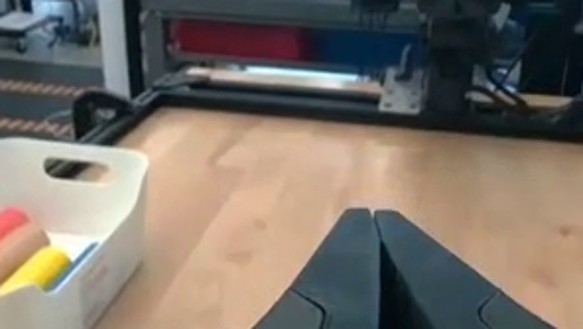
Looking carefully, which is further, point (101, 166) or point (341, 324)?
point (101, 166)

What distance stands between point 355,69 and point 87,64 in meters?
2.109

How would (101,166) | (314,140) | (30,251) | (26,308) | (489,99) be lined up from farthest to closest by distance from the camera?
(489,99), (314,140), (101,166), (30,251), (26,308)

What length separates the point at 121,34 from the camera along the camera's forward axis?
264.5cm

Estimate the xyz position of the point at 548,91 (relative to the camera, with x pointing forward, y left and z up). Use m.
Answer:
(1.083, -0.443, 0.126)

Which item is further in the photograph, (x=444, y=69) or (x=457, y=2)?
(x=444, y=69)

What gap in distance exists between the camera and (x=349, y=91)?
83.9 cm

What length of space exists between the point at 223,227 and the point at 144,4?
2.125 m

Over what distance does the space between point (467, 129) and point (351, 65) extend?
162.2 centimetres

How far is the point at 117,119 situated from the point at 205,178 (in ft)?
0.557

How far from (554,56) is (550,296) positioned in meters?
0.695

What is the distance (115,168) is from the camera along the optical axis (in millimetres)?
501

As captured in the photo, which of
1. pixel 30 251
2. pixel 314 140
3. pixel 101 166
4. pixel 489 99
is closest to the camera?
pixel 30 251

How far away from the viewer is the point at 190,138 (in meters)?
0.732

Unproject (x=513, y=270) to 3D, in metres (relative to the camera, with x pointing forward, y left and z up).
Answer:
(0.499, -0.174, -0.083)

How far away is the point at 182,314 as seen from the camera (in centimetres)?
44.6

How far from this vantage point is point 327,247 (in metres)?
0.090

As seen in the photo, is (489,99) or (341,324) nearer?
(341,324)

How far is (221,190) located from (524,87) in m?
0.693

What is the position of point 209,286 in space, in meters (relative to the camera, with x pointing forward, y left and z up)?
(0.476, 0.060, -0.089)

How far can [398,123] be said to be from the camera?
30.64 inches

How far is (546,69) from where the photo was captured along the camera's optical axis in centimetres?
106.6

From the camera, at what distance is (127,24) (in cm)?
262.9
